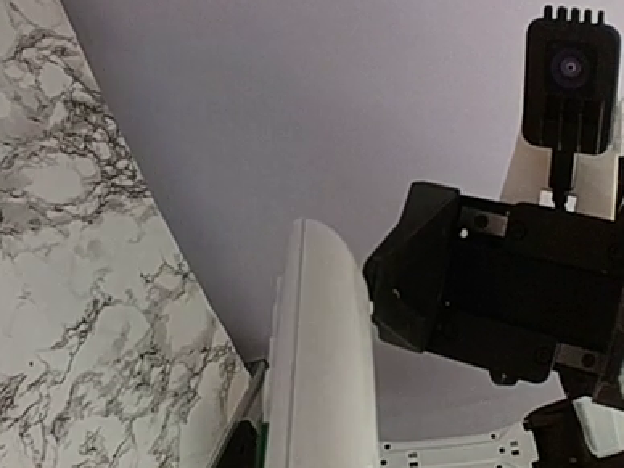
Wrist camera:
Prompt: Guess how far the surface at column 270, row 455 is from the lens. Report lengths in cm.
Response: Somewhere near 8.4 centimeters.

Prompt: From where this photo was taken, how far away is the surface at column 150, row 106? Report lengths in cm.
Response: Roughly 63.9 centimeters from the viewpoint.

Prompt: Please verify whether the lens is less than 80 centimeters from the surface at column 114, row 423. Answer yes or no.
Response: yes

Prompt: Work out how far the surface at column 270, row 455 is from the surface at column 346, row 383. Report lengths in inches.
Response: I get 0.9 inches.

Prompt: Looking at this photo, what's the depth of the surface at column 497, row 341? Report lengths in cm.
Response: The camera is 20.0 centimeters from the surface at column 497, row 341.

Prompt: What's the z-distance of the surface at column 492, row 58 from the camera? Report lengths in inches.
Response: Around 21.5 inches.

